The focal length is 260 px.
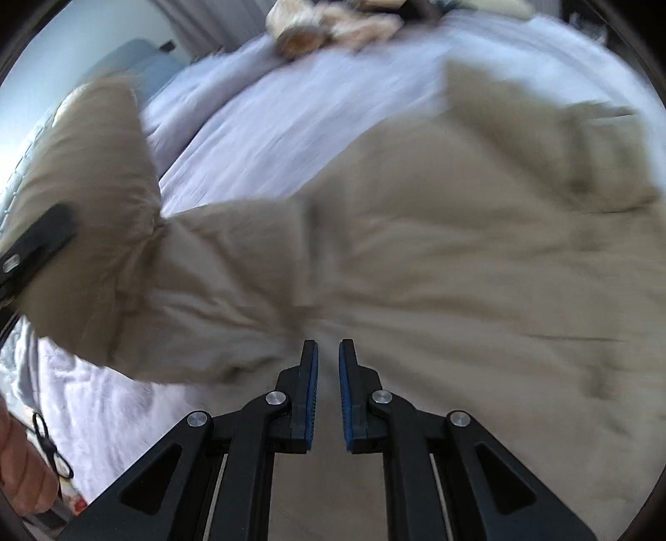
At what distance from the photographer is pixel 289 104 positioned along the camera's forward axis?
0.328 m

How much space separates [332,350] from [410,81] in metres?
0.349

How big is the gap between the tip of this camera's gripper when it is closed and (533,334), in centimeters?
16.2

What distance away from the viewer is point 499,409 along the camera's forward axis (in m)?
0.141

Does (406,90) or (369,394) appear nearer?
(369,394)

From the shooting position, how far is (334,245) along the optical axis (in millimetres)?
217

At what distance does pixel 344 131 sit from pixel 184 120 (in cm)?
36.4

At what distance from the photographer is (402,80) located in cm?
26.0

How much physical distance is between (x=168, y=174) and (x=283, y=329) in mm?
395

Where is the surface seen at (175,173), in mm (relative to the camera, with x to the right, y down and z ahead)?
(-275, -197, 373)

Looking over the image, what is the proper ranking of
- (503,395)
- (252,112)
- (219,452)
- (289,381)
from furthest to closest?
(252,112) → (503,395) → (289,381) → (219,452)

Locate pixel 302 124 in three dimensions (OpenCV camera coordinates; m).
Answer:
(-0.031, -0.205, 0.285)

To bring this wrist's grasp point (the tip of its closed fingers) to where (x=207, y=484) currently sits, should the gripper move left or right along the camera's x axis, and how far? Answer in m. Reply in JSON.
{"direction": "left", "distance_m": 0.035}

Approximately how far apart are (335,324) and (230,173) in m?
0.250

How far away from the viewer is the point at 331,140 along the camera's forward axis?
0.829 ft

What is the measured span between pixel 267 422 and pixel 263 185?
25.7 cm

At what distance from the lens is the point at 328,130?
10.30 inches

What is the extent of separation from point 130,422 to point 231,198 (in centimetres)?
31.5

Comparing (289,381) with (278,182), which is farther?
(278,182)

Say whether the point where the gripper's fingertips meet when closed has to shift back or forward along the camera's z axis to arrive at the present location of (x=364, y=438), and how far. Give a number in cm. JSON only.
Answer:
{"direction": "back", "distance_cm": 6.6}

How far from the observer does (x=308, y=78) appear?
351 millimetres

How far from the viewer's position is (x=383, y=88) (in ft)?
0.866

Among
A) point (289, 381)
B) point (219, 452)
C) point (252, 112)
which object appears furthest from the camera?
point (252, 112)

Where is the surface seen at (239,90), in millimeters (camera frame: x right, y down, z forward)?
(-193, -423, 422)

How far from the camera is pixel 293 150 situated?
27.0 centimetres

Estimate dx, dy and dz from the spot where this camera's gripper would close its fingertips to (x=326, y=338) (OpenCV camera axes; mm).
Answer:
(-1, 7, 67)

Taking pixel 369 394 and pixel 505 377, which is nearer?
pixel 369 394
